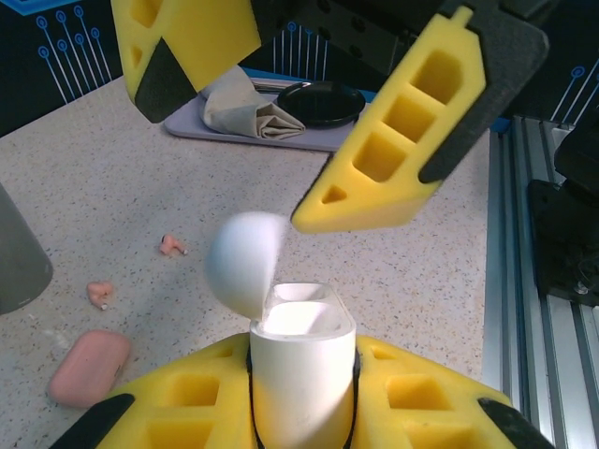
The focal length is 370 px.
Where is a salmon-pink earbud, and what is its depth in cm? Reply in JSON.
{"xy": [98, 290], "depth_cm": 34.4}
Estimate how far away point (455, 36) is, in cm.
8.2
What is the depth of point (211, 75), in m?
0.132
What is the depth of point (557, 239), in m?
0.410
